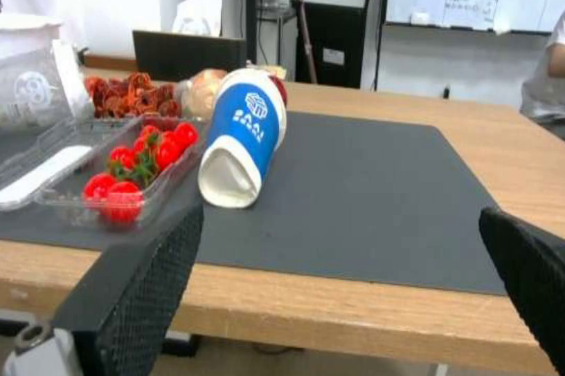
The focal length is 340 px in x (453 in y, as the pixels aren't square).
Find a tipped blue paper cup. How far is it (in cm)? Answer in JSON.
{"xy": [244, 136], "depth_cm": 32.2}
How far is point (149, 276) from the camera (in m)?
0.077
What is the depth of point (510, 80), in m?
2.748
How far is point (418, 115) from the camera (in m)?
0.648
